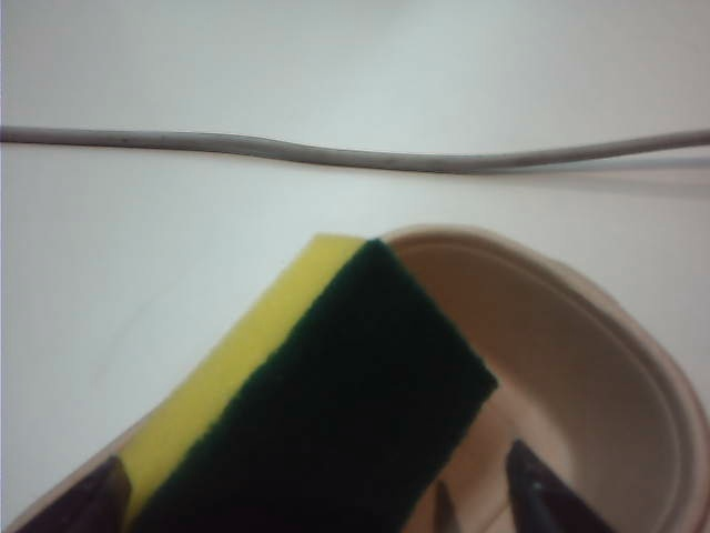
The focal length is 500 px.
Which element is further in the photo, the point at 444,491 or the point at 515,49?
the point at 515,49

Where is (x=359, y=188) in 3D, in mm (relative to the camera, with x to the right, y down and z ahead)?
(-1, -35, 219)

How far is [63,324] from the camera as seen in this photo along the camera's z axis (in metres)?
0.184

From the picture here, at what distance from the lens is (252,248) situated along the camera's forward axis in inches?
7.96

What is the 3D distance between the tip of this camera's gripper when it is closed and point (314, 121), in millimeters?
157

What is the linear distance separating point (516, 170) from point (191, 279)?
14.7 centimetres

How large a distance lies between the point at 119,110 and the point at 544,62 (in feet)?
0.706

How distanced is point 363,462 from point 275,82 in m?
0.199

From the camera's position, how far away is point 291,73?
10.15 inches

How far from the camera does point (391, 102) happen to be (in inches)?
9.75

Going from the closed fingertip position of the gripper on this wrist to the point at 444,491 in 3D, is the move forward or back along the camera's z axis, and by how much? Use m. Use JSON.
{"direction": "back", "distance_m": 0.063}

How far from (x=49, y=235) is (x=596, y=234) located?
0.222 meters

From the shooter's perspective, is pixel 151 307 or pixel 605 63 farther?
pixel 605 63

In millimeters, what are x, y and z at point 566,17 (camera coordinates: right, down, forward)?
(115, -142, 285)

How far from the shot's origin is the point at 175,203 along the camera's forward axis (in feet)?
0.701

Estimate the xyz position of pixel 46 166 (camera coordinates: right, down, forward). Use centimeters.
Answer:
(-14.0, -4.6, 22.4)

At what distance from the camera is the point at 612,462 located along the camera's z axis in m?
0.155

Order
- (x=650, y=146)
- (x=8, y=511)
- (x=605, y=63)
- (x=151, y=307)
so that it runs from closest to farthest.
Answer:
(x=8, y=511)
(x=151, y=307)
(x=650, y=146)
(x=605, y=63)

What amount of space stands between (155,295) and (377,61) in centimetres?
16.4

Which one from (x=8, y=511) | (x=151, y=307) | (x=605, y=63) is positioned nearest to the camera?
(x=8, y=511)

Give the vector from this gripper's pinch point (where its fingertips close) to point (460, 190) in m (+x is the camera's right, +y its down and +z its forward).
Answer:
(0.062, -0.119, 0.001)

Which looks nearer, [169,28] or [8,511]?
[8,511]

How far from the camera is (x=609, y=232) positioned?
20.6cm

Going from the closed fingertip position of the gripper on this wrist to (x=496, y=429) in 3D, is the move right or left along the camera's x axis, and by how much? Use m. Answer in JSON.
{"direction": "right", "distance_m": 0.063}

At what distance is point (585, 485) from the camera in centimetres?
15.6

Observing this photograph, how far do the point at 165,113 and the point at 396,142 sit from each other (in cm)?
11.1

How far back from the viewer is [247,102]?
0.246 m
